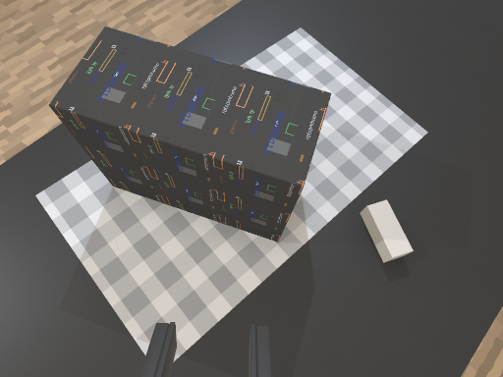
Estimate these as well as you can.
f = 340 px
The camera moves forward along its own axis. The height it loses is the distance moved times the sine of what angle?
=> Around 66 degrees
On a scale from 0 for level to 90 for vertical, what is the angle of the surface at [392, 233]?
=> Around 0 degrees
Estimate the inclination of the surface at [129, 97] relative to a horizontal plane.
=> Around 0 degrees
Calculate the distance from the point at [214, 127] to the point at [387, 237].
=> Around 258 mm
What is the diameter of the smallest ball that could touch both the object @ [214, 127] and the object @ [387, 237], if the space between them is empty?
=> Around 92 mm
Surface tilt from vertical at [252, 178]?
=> Around 0 degrees
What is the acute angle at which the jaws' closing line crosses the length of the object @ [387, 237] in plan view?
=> Around 70 degrees
